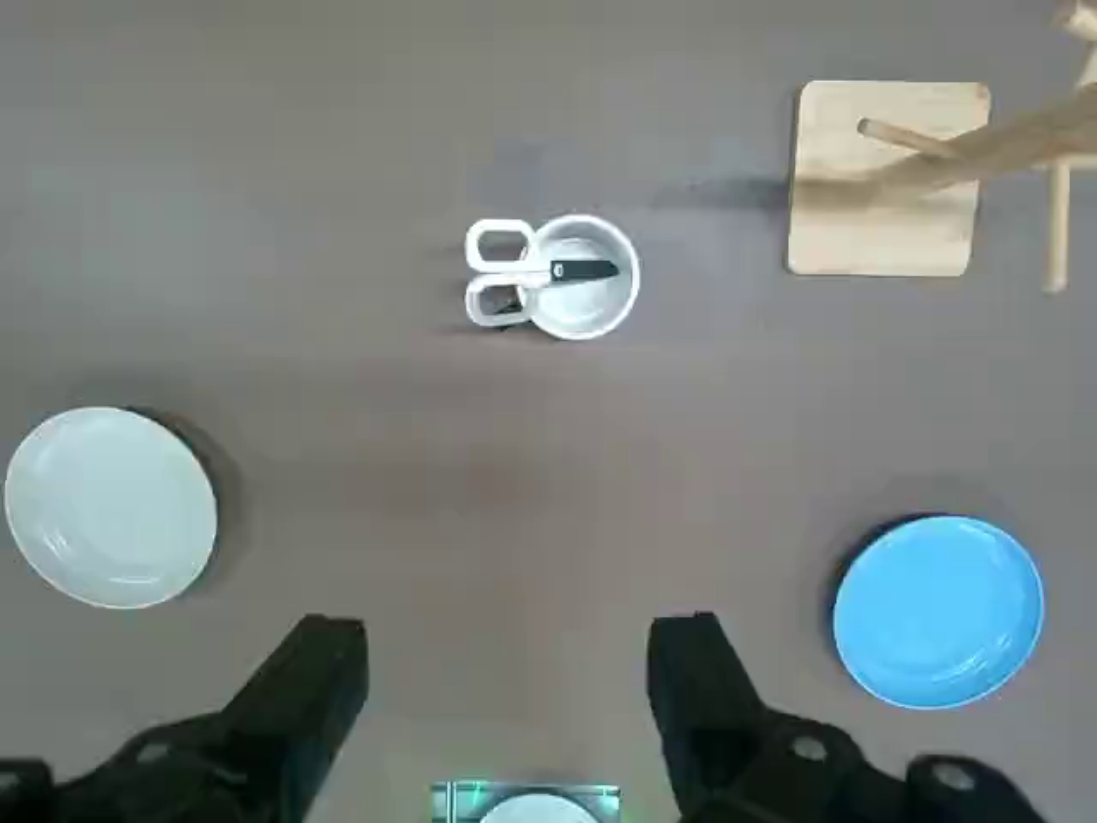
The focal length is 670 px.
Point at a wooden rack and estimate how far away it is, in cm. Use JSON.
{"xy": [887, 170], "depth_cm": 56.1}
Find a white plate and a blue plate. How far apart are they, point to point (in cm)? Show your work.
White plate: at (110, 506), depth ≈ 64.2 cm
Blue plate: at (940, 612), depth ≈ 64.1 cm
Gap across the image ≈ 81.6 cm
Depth gap = 64.2 - 64.1 = 0.1 cm
Straight-line distance = √(gap across the image² + depth gap²) = √(81.6² + 0.1²) = 81.6 cm
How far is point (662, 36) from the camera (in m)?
0.559
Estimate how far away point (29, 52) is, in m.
0.573
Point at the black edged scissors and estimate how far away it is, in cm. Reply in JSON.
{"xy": [503, 273], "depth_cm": 49.1}
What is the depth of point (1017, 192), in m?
0.576
